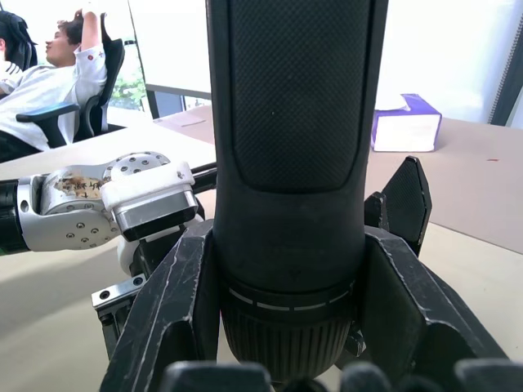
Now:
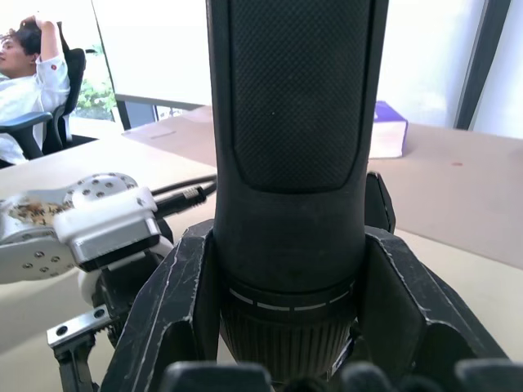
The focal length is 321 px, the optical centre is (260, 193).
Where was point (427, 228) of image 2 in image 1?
[459, 221]
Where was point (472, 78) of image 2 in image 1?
[513, 73]
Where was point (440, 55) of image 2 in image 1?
[478, 49]
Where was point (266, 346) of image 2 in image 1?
on the gripper
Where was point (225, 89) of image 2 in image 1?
on the gripper
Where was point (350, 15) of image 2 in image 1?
on the gripper
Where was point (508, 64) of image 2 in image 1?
out of view
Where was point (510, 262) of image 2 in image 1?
out of view
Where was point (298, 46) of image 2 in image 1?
on the gripper
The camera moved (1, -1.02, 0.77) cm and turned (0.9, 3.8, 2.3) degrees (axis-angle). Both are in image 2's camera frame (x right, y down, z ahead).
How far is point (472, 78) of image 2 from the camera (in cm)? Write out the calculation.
In image 1: (513, 73)
Lens distortion: too large to triangulate
Depth: about 72.9 cm
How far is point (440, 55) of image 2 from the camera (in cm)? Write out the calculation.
In image 1: (478, 49)
Lens distortion: small
With the camera's turn undone = (478, 49) rotated by (-0.9, -3.8, -2.3) degrees = (441, 53)
Shift in y = 53 - 55 = -2 px, too small to triangulate
Depth: about 75.1 cm
